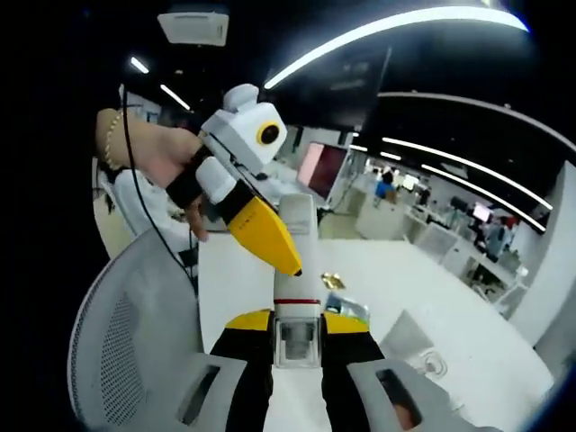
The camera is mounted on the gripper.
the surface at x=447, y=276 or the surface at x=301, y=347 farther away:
The surface at x=447, y=276.
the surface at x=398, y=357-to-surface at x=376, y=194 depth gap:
2.786 m.
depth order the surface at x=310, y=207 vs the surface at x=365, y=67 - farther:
The surface at x=365, y=67.
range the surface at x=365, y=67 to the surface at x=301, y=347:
0.755 m.
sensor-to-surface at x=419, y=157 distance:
4.747 m.
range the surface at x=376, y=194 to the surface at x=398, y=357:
3.085 m.
